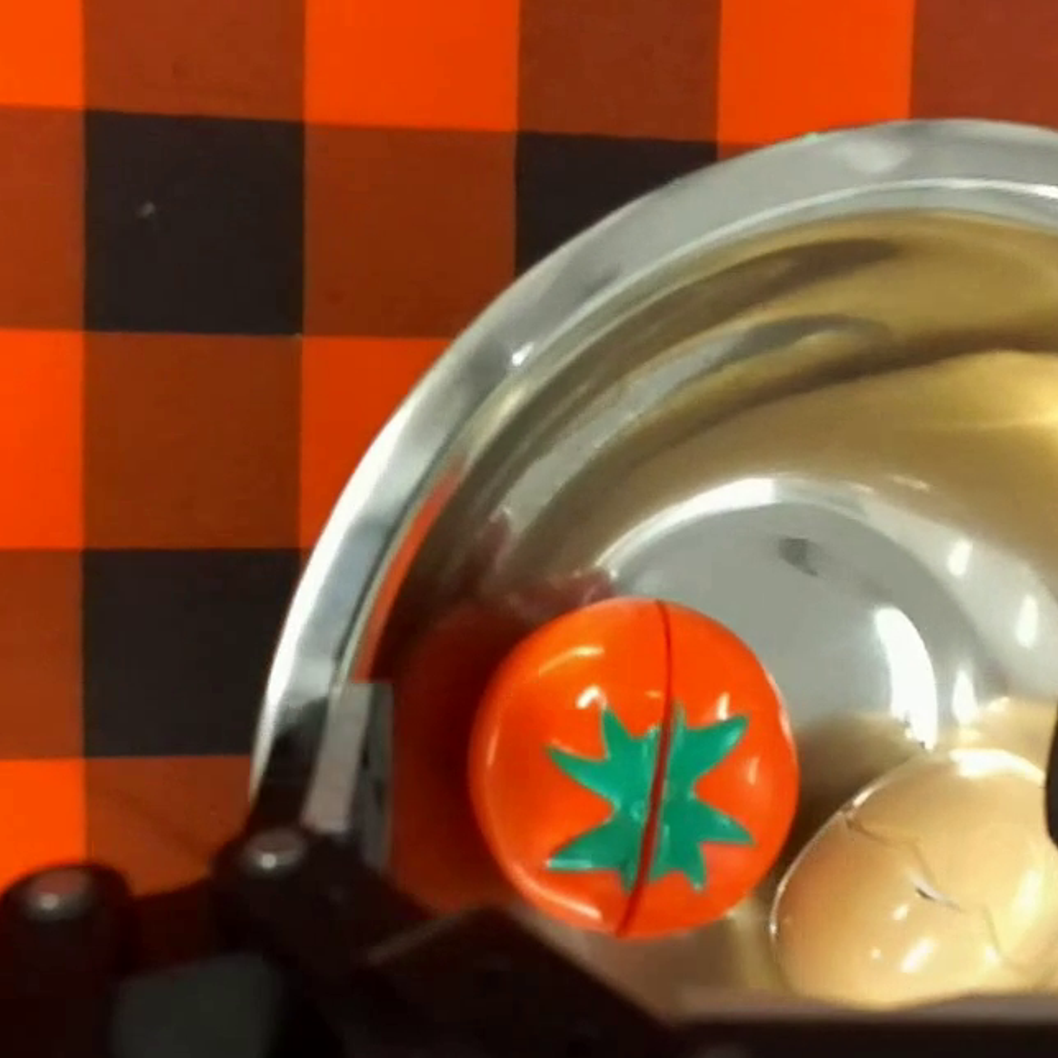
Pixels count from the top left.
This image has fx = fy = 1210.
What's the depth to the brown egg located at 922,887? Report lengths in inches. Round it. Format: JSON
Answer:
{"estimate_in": 9}
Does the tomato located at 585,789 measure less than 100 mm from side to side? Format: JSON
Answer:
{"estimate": true}
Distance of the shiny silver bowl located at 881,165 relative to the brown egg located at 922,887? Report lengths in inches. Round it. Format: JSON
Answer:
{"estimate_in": 5}
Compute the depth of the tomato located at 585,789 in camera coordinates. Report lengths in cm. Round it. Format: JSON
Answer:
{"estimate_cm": 20}
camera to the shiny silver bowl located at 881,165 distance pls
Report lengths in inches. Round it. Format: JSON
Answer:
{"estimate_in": 7}
